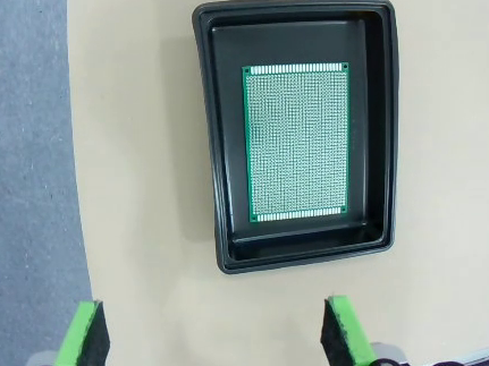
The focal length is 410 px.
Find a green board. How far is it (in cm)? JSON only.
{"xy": [296, 103], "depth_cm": 29.1}
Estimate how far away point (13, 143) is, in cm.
115.8
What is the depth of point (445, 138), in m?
0.31
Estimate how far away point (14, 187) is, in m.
1.20
